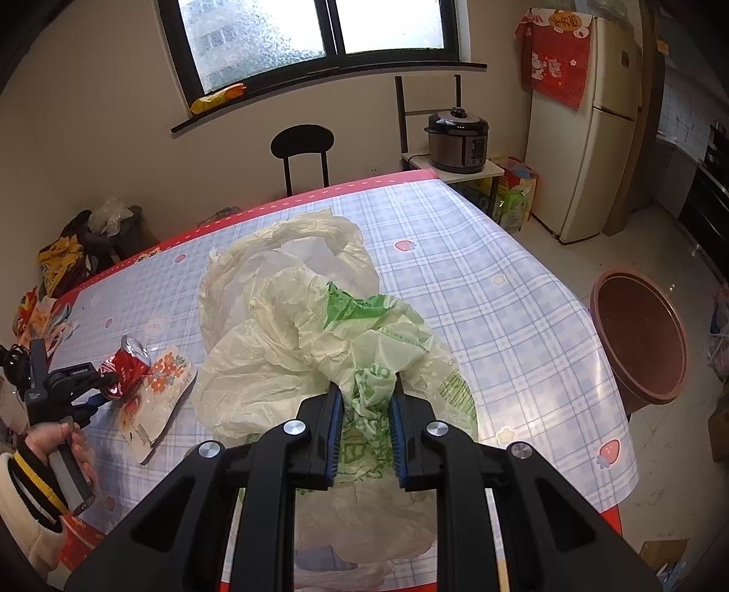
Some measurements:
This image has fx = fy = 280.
The spot at pixel column 402, row 99 and the spot at pixel column 540, row 209: distance, in centimeters? Answer in JSON. -> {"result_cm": 105.4}
Depth check: is the spot at pixel column 402, row 99 in front of the spot at pixel column 454, row 416 from the camera's point of view? Answer in JSON. -> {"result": false}
Of the spot at pixel column 365, row 312 and the spot at pixel column 540, row 209, which lies nearer to the camera? Answer in JSON. -> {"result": "spot at pixel column 365, row 312"}
what is distance of the spot at pixel column 197, row 96 to the camera
(in centimeters) Answer in JSON. -> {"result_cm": 84.8}
how far away is the spot at pixel column 197, row 96 from the spot at pixel column 539, row 191
(in centimeters) Answer in JSON. -> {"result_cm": 192.5}
What's the distance from my viewpoint to the spot at pixel column 539, row 191, in centimeters? Answer in JSON. -> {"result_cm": 136.3}
Is the spot at pixel column 382, row 425 more than 4 cm from where the picture was taken? Answer in JSON. -> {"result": true}
